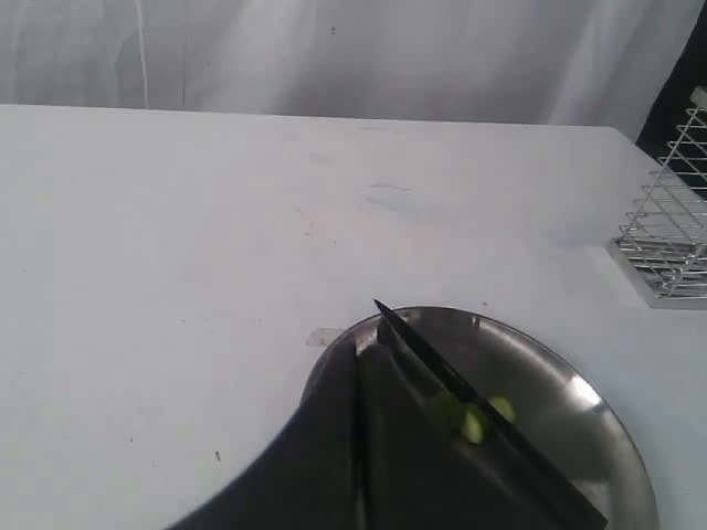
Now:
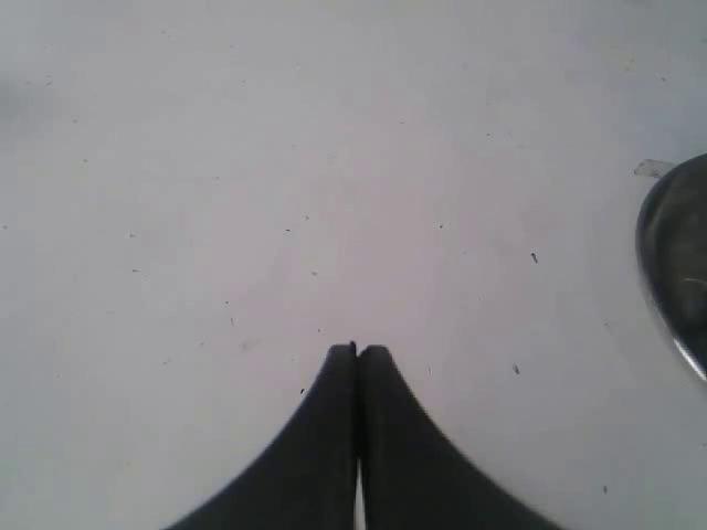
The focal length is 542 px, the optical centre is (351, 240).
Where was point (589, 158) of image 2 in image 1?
[274, 337]
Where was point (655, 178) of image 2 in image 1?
[323, 347]
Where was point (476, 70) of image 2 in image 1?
[182, 244]
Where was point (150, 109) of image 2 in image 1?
out of view
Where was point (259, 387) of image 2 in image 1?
out of view
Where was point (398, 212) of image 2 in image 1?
[95, 431]
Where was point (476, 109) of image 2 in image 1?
[180, 292]
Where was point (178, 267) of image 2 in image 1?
out of view
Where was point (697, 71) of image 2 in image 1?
[360, 236]
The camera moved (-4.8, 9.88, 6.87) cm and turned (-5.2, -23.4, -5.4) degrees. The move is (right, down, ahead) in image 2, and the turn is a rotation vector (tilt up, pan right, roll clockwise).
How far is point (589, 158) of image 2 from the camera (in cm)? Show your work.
In image 1: (274, 337)
Lens distortion: small
Without the rotation = (274, 337) rotated by (5.2, 23.4, 5.4) degrees = (492, 291)
Shift in y = 291 − 158 = 133 px
Pixels from centre = 291 − 240 = 51 px
Depth = (focal length × move down − pixels from centre × move ahead) ÷ shift = (542 × 9.88 − 51 × 6.87) ÷ 133 = (5354.96 − 350.37) ÷ 133 = 5004.59 ÷ 133 = 37.6 cm
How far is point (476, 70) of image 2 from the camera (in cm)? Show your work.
In image 1: (182, 244)
Lens distortion: small
Without the rotation = (182, 244) rotated by (5.2, 23.4, 5.4) degrees = (411, 190)
Shift in y = 190 − 70 = 120 px
Pixels from centre = 190 − 240 = -50 px
Depth = (focal length × move down − pixels from centre × move ahead) ÷ shift = (542 × 9.88 − (-50) × 6.87) ÷ 120 = (5354.96 − (-343.5)) ÷ 120 = 5698.46 ÷ 120 = 47.5 cm
